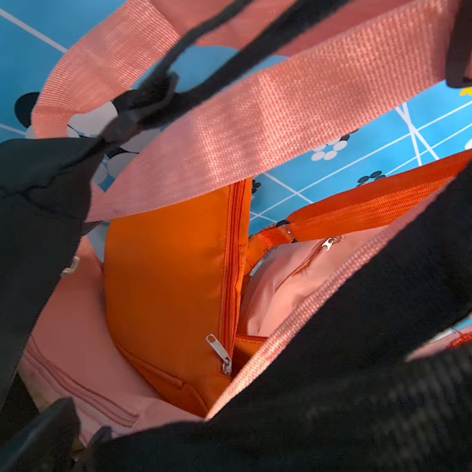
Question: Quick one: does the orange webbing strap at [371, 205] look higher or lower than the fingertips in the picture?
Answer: higher

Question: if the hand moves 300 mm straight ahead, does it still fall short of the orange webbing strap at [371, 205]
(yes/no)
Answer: no

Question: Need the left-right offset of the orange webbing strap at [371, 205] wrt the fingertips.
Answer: right 13.1 cm

